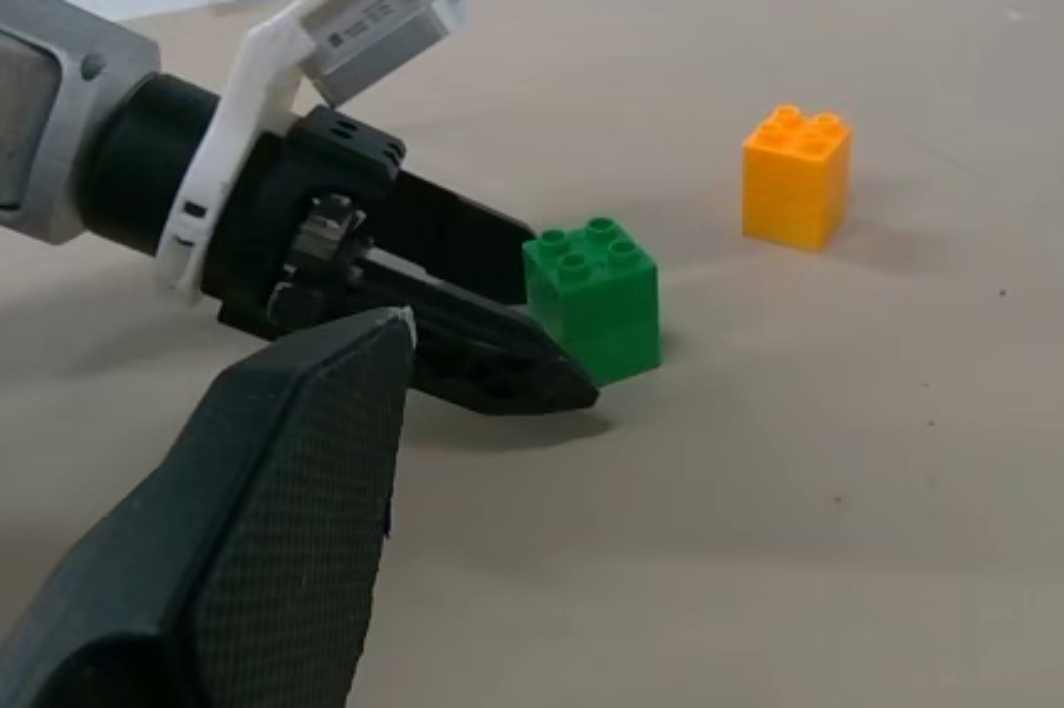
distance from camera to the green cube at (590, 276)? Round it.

I'd estimate 27 centimetres.

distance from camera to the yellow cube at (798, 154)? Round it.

I'd estimate 33 centimetres.

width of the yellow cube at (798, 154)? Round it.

That'd be about 4 centimetres.

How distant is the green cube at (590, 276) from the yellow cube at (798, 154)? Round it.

approx 10 centimetres

